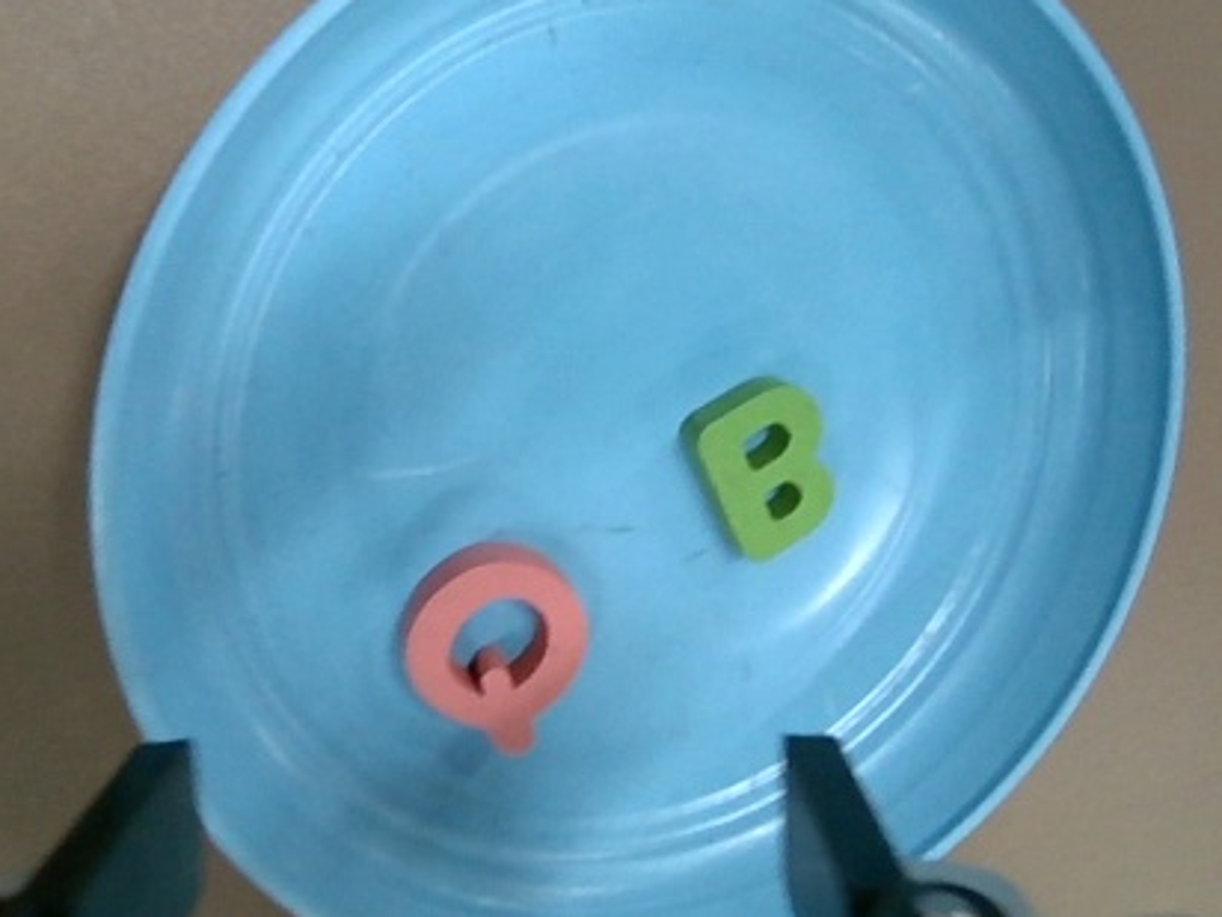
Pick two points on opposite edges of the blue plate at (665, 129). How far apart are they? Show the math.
Actual span ≈ 19.2 cm
Opposite edges: (139, 721), (1131, 114)
Apparent span = √((1131 - 139)² + (721 - 114)²) = 1163 px
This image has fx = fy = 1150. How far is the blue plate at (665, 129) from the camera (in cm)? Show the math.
Distance = focal length × actual span / apparent span = 1150 × 19.2 / 1163 = 19.0 cm
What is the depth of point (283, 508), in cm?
18.9
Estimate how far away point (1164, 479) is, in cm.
22.3
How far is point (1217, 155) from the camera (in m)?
0.24
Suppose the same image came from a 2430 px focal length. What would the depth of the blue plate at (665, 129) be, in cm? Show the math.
Distance = focal length × actual span / apparent span = 2430 × 19.2 / 1163 = 40.1 cm
